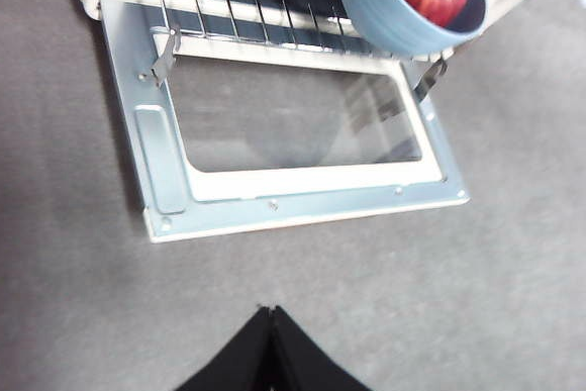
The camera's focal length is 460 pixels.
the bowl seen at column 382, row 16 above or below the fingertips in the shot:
above
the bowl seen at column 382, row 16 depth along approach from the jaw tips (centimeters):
24.9
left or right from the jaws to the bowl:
right
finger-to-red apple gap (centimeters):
32.5
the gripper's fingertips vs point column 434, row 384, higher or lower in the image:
higher
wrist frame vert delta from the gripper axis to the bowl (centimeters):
up 9.7
